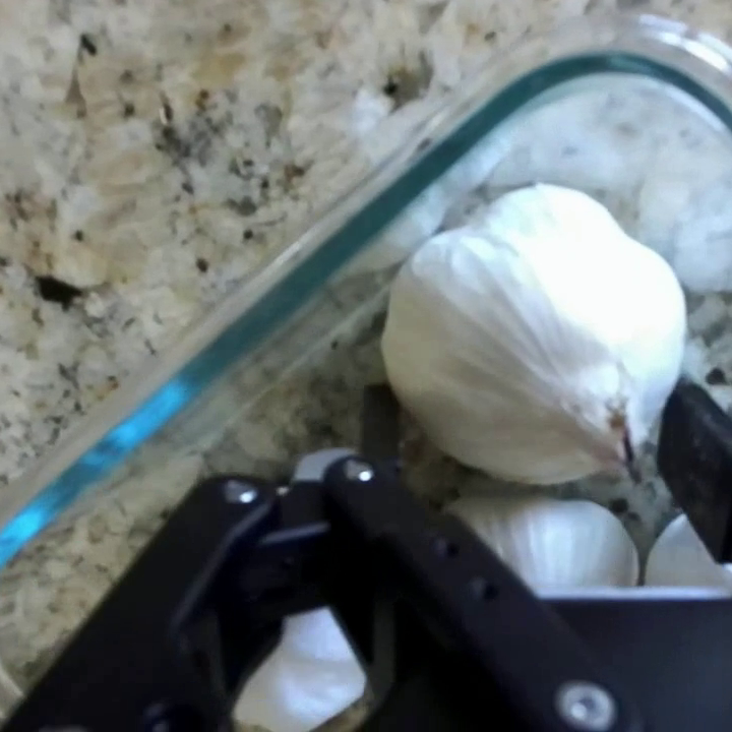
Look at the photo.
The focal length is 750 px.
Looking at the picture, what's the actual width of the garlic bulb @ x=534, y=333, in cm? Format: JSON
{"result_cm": 6}
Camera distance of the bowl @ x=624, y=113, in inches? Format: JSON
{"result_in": 7}
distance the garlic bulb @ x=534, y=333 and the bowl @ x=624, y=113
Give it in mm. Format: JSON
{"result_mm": 60}
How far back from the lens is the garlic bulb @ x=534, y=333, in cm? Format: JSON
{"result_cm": 14}
